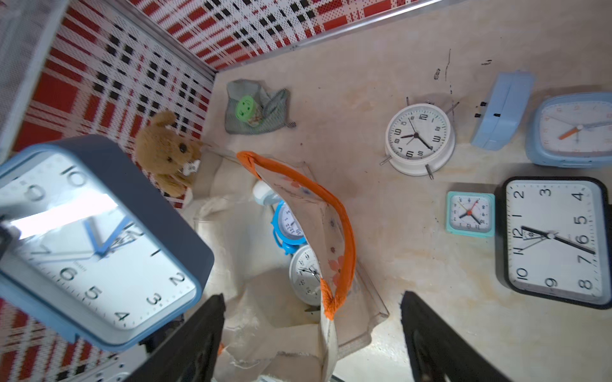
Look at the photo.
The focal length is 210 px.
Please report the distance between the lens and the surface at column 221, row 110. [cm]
roughly 74.0 cm

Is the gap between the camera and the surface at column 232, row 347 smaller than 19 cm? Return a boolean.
false

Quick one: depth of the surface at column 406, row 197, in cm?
roughly 39.6 cm

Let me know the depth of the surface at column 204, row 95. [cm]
roughly 82.4 cm

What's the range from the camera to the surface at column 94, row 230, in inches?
roughly 6.5 in

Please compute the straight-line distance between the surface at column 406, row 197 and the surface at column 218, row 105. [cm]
roughly 68.1 cm

